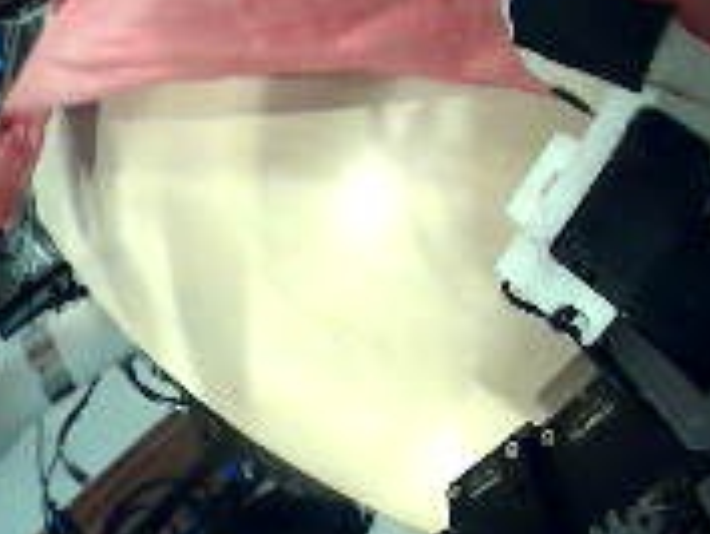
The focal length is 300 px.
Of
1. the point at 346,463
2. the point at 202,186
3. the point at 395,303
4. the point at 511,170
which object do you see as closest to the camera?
the point at 511,170

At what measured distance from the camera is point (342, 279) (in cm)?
11.3

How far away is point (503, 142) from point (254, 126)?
89 mm

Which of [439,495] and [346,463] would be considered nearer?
[439,495]

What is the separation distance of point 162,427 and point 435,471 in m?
1.674

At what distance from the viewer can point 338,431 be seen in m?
0.154

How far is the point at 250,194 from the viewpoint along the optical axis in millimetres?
121

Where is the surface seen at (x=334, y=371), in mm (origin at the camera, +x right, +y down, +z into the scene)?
(-10, 47, 135)

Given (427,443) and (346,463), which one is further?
(346,463)

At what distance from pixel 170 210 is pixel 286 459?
185 mm

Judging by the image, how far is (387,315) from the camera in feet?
0.358

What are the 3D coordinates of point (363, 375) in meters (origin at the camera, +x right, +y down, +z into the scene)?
(0.002, 0.047, 0.127)

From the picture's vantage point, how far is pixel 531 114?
64 millimetres

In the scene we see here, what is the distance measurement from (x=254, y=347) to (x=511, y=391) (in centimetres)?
12.8

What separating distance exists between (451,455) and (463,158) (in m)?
0.127

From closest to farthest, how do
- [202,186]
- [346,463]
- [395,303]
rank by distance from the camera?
1. [395,303]
2. [202,186]
3. [346,463]

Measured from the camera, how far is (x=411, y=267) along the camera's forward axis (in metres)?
0.097

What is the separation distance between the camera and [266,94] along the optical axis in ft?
0.335

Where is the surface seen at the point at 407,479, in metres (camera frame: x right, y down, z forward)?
(0.024, 0.118, 0.145)

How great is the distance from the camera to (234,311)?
15.6 cm

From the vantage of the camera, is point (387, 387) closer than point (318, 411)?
Yes

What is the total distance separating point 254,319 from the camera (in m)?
0.150
